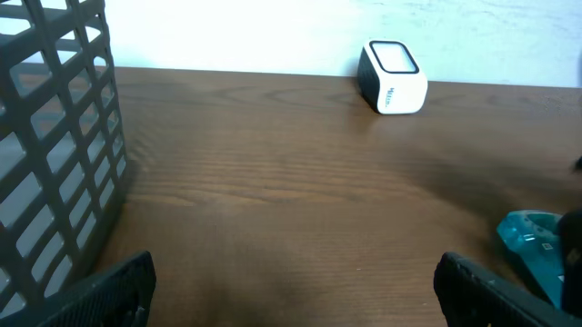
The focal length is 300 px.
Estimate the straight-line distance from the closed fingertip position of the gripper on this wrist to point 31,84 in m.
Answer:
0.15

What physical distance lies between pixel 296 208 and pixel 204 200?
0.313 feet

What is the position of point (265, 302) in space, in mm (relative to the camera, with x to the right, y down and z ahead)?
(-21, 108, 229)

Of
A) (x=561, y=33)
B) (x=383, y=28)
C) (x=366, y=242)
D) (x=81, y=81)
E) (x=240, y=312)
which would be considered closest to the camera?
(x=81, y=81)

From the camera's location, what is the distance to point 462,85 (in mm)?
637

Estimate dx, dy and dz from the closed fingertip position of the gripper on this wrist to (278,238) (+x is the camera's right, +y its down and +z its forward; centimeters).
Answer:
(-1.3, 3.6, 18.3)

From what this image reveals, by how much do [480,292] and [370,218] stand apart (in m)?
0.24

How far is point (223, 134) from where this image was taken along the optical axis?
1.308ft

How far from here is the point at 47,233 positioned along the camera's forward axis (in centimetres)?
15.8

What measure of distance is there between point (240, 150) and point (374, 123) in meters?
0.22

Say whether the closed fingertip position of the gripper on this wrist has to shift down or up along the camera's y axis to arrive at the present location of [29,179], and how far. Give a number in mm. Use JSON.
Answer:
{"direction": "up", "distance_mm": 26}

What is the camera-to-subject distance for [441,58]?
0.61 m

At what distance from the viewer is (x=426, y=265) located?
0.27 meters

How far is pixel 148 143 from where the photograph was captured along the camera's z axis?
0.37 m

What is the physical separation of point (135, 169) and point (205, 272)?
0.16 m

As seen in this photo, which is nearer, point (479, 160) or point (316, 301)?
point (316, 301)

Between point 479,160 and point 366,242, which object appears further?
point 479,160

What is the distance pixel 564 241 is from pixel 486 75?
57.3cm

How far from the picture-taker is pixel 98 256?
0.24m

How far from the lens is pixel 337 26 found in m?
0.54

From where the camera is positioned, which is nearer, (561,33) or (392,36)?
(392,36)

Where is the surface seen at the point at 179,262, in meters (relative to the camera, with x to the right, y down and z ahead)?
(-0.096, 0.083, 0.247)

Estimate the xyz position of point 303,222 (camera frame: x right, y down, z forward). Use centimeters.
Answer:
(1.0, 5.8, 29.7)

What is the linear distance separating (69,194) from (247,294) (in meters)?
0.14

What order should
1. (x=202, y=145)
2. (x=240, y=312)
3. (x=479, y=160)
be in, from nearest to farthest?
(x=240, y=312)
(x=202, y=145)
(x=479, y=160)

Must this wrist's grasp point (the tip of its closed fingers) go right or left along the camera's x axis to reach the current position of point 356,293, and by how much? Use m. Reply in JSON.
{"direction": "right", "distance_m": 0.053}

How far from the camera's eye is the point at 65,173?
0.17 metres
